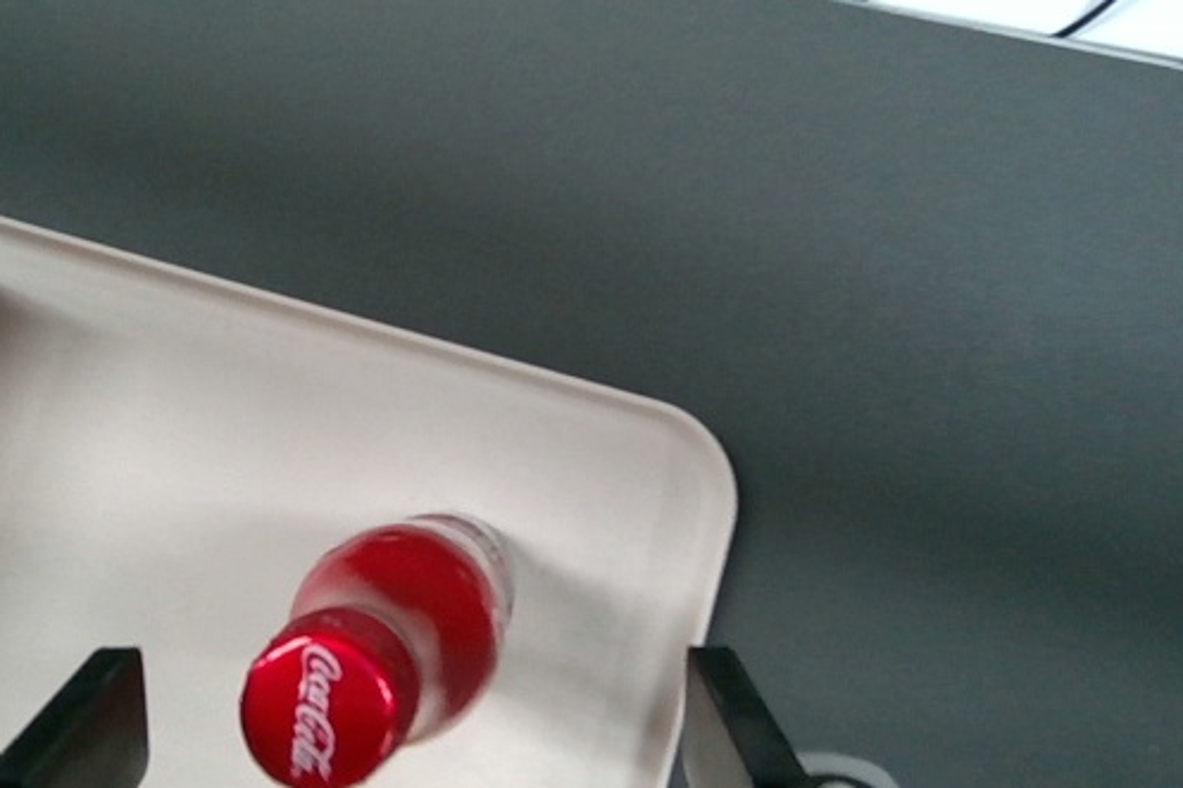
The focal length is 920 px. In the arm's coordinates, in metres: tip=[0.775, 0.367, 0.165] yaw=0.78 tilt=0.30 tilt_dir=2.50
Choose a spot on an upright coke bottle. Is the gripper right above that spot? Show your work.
Upright coke bottle: at (382, 653)
Going straight down, the gripper lands at: (423, 637)
Offset right in the picture ≈ -0.007 m
Offset up in the picture ≈ 0.000 m
Picture right, in the arm's axes = (cos(yaw), sin(yaw)) = (cos(0.78), sin(0.78)) = (0.711, 0.703)
Picture up, in the arm's axes = (-sin(yaw), cos(yaw)) = (-0.703, 0.711)
Move = offset right × picture right + offset up × picture up = -0.007 × (0.711, 0.703) + 0.000 × (-0.703, 0.711) = (-0.005, -0.005) m
Goal = tip + move = (0.775, 0.367) + (-0.005, -0.005) = (0.770, 0.362) m
Distance to move = √((-0.005)² + (-0.005)²) = 0.007 m
Lined up (within 0.02 m)? 0.007 < 0.02, so yes
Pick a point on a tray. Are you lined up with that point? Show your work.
Tray: at (643, 467)
Going straight down, the gripper lands at: (423, 637)
Offset right in the picture ≈ 0.066 m
Offset up in the picture ≈ 0.038 m
Picture right, in the arm's axes = (cos(yaw), sin(yaw)) = (cos(0.78), sin(0.78)) = (0.711, 0.703)
Picture up, in the arm's axes = (-sin(yaw), cos(yaw)) = (-0.703, 0.711)
Move = offset right × picture right + offset up × picture up = 0.066 × (0.711, 0.703) + 0.038 × (-0.703, 0.711) = (0.020, 0.073) m
Goal = tip + move = (0.775, 0.367) + (0.020, 0.073) = (0.795, 0.440) m
Distance to move = √(0.020² + 0.073²) = 0.076 m
Lined up (within 0.02 m)? 0.076 ≥ 0.02, so no
